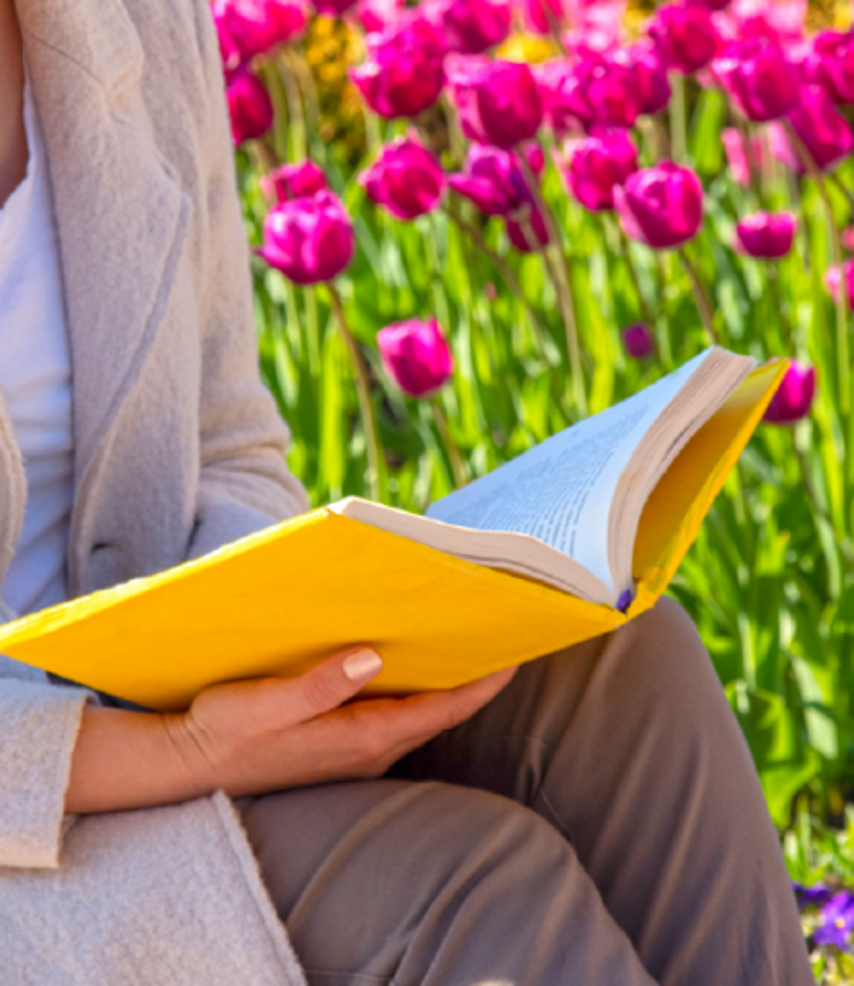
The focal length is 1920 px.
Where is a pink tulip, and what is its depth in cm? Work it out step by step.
Pixel: (403, 68)
Edges: (380, 116), (425, 21)
Size in pixels = sqrt((425 - 380)^2 + (116 - 21)^2) = 105 px
Real size: about 6.0 cm
Depth = focal length * real size / size in pixels = 1920 * 6.0 / 105 = 109.7 cm
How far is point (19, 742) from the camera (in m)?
0.582
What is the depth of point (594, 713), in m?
0.643
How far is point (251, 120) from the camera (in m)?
1.157
